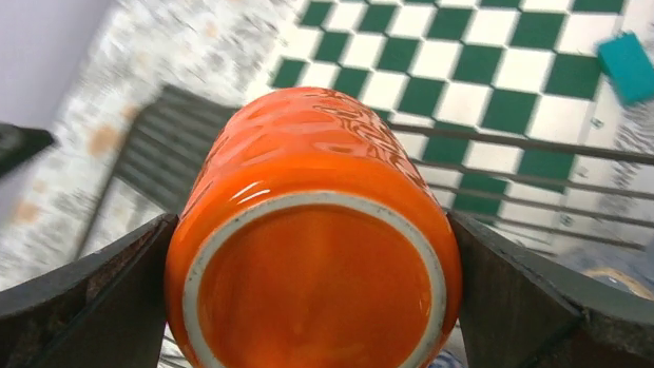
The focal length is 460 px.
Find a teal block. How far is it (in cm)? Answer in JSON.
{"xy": [626, 63], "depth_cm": 31.5}
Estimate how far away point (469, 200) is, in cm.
34.6
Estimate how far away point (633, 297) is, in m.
0.079
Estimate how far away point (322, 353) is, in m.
0.119
